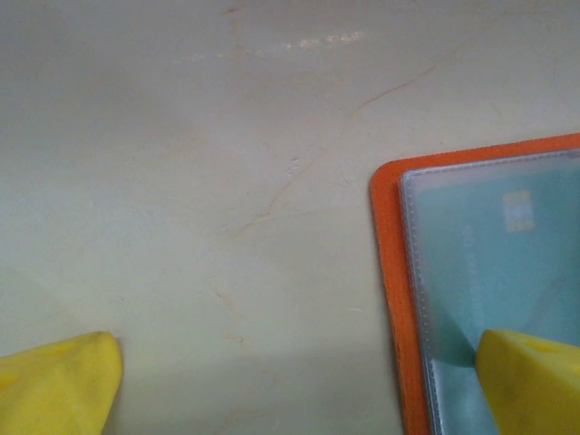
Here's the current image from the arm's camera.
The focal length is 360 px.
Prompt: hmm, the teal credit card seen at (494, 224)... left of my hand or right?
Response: Right

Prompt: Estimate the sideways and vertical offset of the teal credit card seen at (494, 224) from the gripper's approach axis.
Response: Right: 54 millimetres, up: 28 millimetres

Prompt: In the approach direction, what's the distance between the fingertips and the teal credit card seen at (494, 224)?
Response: Approx. 18 millimetres

